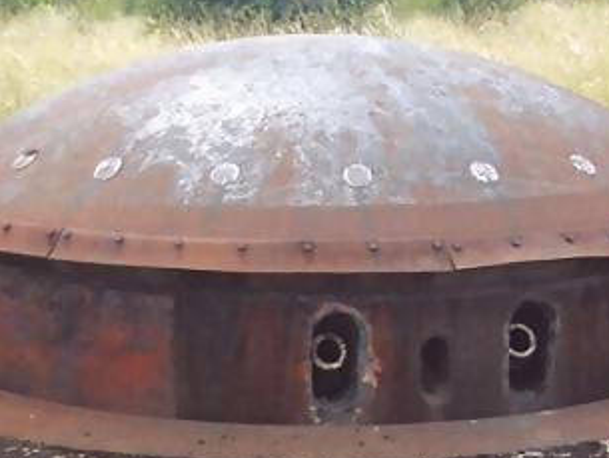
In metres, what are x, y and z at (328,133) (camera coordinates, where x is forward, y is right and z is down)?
(3.94, 0.09, -0.35)

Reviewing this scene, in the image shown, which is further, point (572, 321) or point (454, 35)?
point (454, 35)

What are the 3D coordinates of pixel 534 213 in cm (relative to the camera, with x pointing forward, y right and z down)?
(373, 80, -6)

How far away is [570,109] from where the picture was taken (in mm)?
4469

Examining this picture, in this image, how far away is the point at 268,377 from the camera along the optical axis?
3702mm

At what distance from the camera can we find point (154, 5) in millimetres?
18941

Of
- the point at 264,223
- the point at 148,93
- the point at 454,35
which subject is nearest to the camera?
the point at 264,223

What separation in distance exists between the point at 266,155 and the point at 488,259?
88 cm

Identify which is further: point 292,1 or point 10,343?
point 292,1

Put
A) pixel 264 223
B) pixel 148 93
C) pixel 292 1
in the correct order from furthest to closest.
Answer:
1. pixel 292 1
2. pixel 148 93
3. pixel 264 223

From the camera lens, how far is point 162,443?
3.63 metres

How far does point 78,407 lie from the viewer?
3.93 meters

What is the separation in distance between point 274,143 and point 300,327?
69cm

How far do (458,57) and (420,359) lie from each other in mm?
1628

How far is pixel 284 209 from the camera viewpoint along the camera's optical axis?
3.65 meters

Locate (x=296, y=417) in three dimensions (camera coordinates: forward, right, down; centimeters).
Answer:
(373, -3, 65)

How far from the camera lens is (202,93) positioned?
13.9 ft

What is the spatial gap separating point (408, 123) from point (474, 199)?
456 mm

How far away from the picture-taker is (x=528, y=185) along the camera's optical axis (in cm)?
383

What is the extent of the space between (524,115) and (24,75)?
760 cm

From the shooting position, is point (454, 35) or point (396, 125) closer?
point (396, 125)

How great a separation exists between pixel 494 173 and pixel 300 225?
0.77 m

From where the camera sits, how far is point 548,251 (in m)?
3.61
